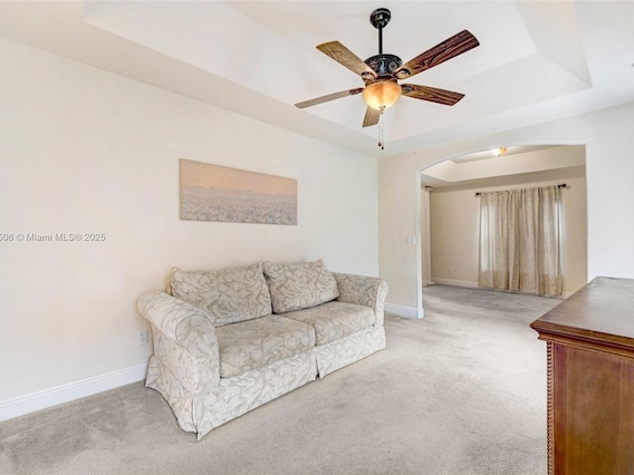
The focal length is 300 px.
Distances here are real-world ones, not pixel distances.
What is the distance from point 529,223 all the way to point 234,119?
588 cm

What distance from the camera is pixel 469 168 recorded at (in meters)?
6.23

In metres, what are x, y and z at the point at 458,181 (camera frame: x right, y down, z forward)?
(3.00, -1.20, 6.42)

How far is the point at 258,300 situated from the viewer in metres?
2.67

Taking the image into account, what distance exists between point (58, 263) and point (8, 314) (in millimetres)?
402

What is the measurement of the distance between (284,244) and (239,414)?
1860 mm

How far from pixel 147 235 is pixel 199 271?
0.51m

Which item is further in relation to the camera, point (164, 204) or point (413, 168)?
point (413, 168)

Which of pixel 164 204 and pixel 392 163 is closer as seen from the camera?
pixel 164 204

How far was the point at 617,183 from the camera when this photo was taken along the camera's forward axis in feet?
9.36

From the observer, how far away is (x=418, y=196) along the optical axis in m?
4.34

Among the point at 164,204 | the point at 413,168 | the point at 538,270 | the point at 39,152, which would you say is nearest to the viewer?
the point at 39,152

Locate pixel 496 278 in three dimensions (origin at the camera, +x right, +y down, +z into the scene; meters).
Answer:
(3.80, 0.87, 6.41)

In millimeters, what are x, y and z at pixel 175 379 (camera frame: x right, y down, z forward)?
(-920, 928, 1982)

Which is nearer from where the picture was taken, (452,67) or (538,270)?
(452,67)

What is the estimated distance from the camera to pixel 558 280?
560 cm

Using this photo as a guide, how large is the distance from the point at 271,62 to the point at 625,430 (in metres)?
2.94

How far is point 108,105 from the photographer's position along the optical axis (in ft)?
7.64

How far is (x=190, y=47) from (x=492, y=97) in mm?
2800

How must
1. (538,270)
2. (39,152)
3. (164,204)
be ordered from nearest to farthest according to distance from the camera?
1. (39,152)
2. (164,204)
3. (538,270)

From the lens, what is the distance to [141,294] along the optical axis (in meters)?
2.45

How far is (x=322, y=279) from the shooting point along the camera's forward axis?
10.5 ft

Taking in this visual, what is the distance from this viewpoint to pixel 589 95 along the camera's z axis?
8.73 feet
